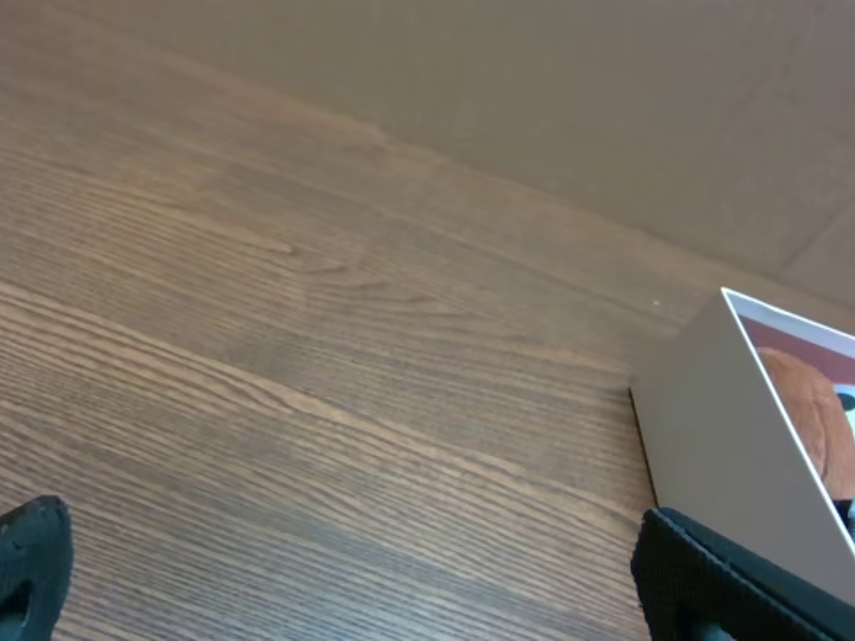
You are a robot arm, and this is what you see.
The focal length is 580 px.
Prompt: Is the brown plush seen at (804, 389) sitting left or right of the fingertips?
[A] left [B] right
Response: B

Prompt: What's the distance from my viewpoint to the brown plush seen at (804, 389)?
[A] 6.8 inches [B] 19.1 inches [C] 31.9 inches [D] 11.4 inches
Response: D

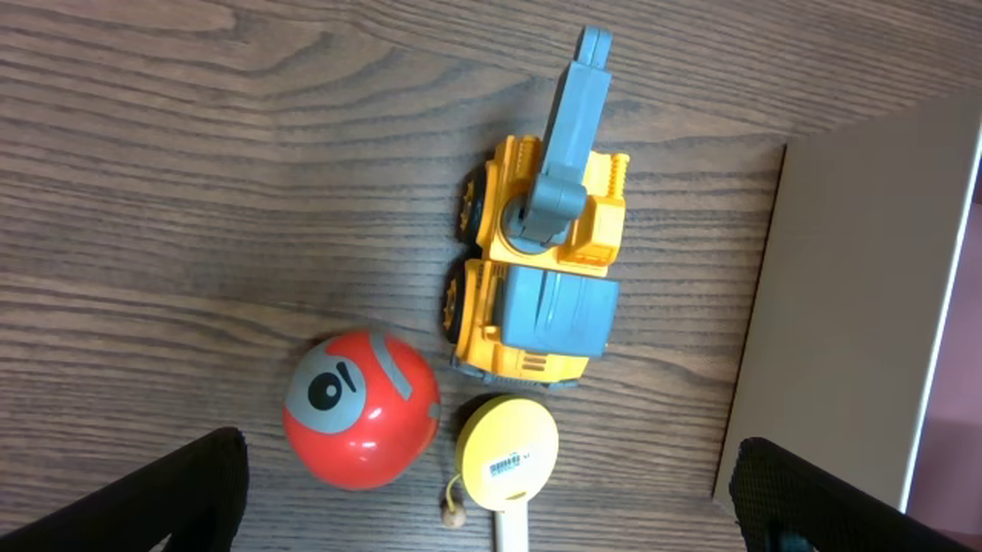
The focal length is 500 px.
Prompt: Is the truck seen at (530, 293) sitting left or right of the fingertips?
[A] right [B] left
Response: A

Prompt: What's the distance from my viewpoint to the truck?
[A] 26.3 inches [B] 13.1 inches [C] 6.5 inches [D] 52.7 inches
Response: C

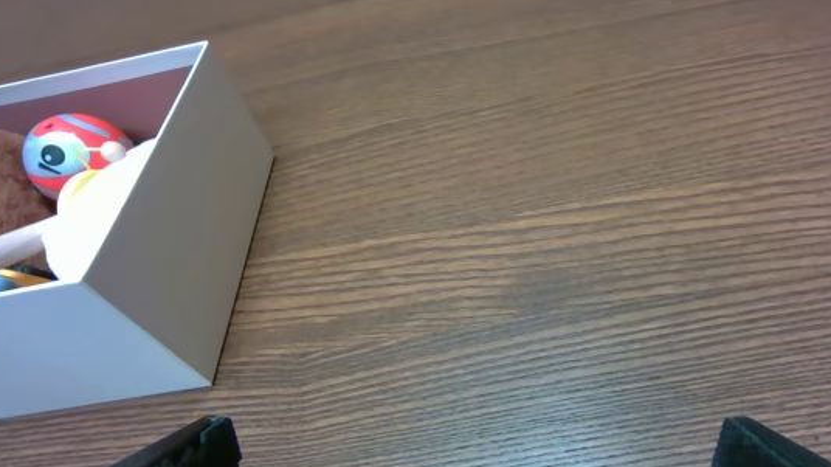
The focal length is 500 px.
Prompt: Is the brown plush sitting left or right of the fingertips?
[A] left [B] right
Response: A

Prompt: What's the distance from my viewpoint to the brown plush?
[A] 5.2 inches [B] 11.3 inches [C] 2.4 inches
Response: B

